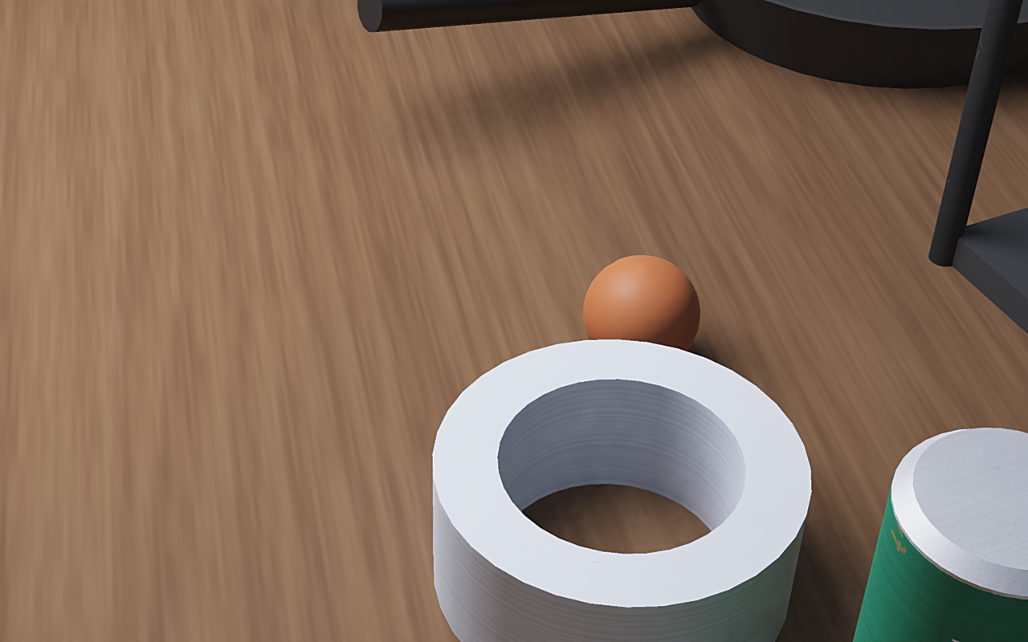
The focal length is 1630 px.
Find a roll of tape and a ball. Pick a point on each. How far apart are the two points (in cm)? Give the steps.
Roll of tape: pixel (622, 439), depth ≈ 54.3 cm
Ball: pixel (642, 303), depth ≈ 57.3 cm
Gap across the image ≈ 4.7 cm
Depth gap = 57.3 - 54.3 = 3.0 cm
Total distance = sqrt(gap across the image^2 + depth gap^2) = sqrt(4.7^2 + 3.0^2) = 5.6 cm
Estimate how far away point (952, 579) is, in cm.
35.6
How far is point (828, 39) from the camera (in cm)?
73.7
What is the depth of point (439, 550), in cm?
49.7
